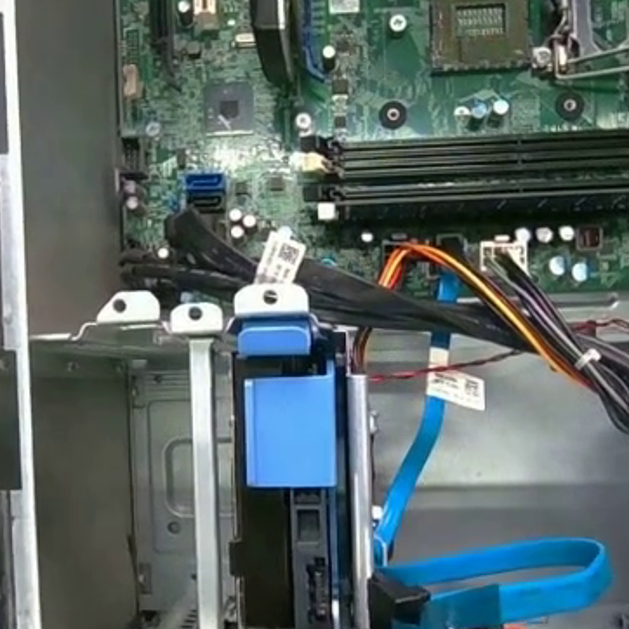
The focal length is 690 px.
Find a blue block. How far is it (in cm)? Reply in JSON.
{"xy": [287, 409], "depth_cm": 16.4}
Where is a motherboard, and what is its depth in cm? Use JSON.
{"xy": [362, 110], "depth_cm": 30.1}
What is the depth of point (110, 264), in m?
0.28
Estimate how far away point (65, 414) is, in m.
0.24
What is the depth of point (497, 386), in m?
0.32
